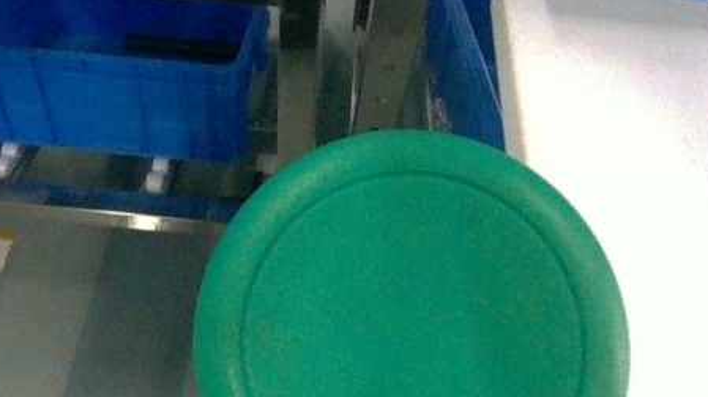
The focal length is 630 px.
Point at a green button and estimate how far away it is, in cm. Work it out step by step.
Location: (410, 345)
Edge pixels: (194, 349), (628, 349)
Apparent span = 628 − 194 = 434 px
Real span ≈ 4.5 cm
Depth = focal length × real span ÷ apparent span = 630 × 4.5 ÷ 434 = 6.5 cm
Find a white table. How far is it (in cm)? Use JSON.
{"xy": [681, 246], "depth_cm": 33.1}
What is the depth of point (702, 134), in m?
0.389
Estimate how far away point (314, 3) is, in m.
0.544
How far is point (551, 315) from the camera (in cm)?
6.4
